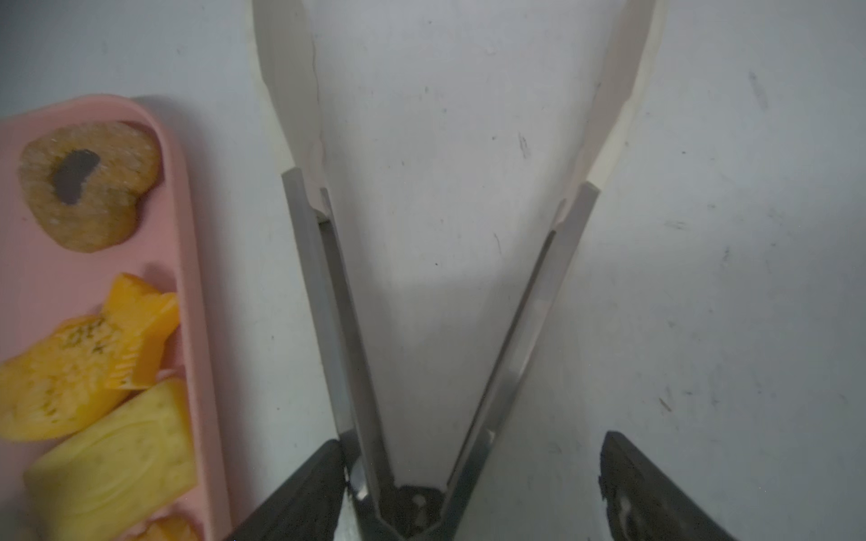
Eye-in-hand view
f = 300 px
fingertip-to-brown heart located at 89,183 lateral offset (cm):
14.4 to the left
the brown heart located at 89,183 offset from fingertips along pointing direction (cm):
5.7
Hand cam up/down from the tool axis for the brown heart located at 89,183:
up
